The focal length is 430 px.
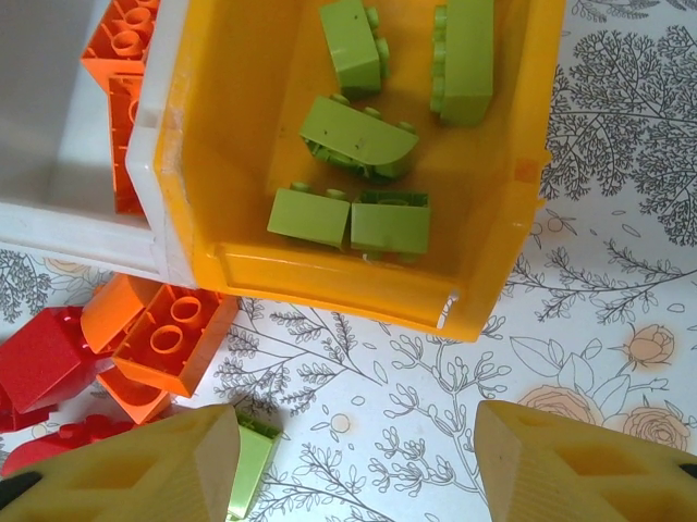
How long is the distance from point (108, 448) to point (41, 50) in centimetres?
22.7

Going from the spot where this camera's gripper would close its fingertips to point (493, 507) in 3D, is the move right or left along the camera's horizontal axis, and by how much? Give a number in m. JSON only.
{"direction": "right", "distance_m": 0.027}

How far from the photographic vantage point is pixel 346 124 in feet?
0.574

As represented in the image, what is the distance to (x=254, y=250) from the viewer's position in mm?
166

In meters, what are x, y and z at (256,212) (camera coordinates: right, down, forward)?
(-0.045, -0.023, 0.202)

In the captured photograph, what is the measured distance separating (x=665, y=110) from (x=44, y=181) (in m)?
0.312

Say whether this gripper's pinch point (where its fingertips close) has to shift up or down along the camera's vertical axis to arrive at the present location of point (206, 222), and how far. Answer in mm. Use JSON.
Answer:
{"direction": "up", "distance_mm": 50}

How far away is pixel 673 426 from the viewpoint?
18.3 cm

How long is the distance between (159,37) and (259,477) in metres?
0.184

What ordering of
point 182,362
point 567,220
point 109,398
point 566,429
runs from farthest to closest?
point 109,398
point 567,220
point 182,362
point 566,429

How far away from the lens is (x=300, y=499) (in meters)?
0.201

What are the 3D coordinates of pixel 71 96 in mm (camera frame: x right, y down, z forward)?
(-154, -91, 231)

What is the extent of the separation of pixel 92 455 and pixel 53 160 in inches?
8.49

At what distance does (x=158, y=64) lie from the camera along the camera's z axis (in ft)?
0.464

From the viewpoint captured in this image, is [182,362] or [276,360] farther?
[276,360]

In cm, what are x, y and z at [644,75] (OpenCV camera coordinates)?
(13.7, -8.7, 19.7)

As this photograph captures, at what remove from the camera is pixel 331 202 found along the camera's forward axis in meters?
0.174

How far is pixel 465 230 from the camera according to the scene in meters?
0.196

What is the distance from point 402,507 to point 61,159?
25.0cm

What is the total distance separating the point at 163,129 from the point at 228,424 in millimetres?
99

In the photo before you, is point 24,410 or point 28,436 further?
point 28,436

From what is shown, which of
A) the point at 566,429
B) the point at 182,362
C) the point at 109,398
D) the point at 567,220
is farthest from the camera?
the point at 109,398

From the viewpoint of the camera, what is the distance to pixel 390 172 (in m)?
0.187

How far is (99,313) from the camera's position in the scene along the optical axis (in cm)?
19.1

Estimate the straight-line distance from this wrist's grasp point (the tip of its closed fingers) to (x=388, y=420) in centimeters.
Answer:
11.3

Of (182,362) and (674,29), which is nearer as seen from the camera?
(182,362)

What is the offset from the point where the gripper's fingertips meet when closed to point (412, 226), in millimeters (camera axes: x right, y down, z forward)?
(23, -49, 75)
